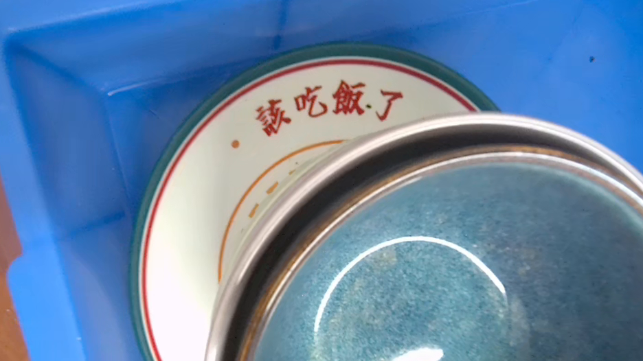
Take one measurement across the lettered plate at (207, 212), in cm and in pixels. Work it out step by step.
True span ≈ 16.9 cm
Edge pixels: (139, 340), (398, 50)
Span in pixels = √((398 − 139)² + (340 − 50)²) = 389 px
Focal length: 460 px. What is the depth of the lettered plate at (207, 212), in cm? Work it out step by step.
Distance = focal length × true span ÷ span in pixels = 460 × 16.9 ÷ 389 = 20.0 cm
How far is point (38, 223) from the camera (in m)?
0.158
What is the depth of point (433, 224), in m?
0.169
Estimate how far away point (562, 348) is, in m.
0.168
